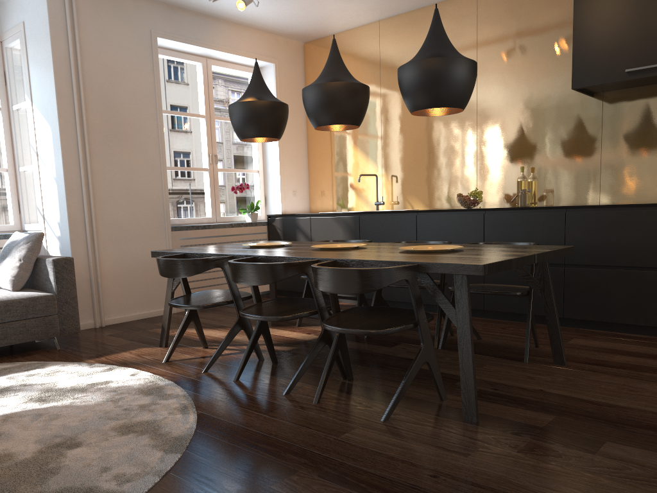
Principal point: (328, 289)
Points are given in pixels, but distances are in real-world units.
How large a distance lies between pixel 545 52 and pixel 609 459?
12.4 ft

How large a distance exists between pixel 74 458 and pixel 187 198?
51.4 metres

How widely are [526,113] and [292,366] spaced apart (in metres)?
3.12

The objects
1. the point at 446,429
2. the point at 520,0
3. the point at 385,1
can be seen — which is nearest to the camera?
the point at 446,429

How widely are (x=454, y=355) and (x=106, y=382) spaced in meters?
2.04

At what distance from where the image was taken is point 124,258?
16.3 ft

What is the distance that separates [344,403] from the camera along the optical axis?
2719 millimetres

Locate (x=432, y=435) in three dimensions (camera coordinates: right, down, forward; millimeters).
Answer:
(421, 594, 2304)

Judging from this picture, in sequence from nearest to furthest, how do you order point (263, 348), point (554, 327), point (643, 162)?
point (554, 327) → point (263, 348) → point (643, 162)

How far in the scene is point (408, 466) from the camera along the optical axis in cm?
204

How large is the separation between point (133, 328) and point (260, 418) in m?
2.50

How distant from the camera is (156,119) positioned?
5.10 m

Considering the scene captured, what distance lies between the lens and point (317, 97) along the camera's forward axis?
10.7 ft

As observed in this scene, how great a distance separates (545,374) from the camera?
3.06 metres

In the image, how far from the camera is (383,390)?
289 centimetres

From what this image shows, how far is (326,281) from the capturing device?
8.29 feet

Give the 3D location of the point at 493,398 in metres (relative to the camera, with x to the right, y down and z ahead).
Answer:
(0.79, 0.52, 2.72)

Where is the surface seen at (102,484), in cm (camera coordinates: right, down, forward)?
(-78, 67, 195)

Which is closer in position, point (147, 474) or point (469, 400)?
point (147, 474)

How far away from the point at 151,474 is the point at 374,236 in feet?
11.7

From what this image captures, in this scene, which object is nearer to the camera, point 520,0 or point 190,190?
point 520,0

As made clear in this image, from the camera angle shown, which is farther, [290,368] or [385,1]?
[385,1]

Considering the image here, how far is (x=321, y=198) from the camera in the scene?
653cm
